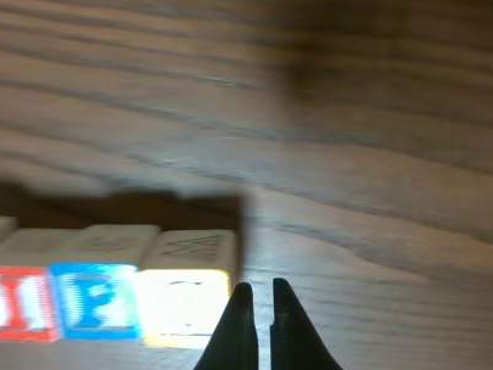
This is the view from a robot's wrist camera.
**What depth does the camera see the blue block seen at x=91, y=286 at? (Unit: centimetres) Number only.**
13.1

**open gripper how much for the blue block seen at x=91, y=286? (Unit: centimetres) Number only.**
2.8

